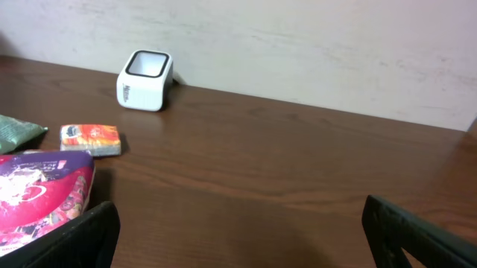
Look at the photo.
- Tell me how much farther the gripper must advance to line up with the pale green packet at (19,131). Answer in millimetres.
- 220 mm
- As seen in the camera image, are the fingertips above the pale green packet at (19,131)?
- no
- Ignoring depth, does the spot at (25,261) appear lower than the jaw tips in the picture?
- yes
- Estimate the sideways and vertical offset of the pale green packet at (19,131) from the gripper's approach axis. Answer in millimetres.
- 294 mm left, 61 mm down
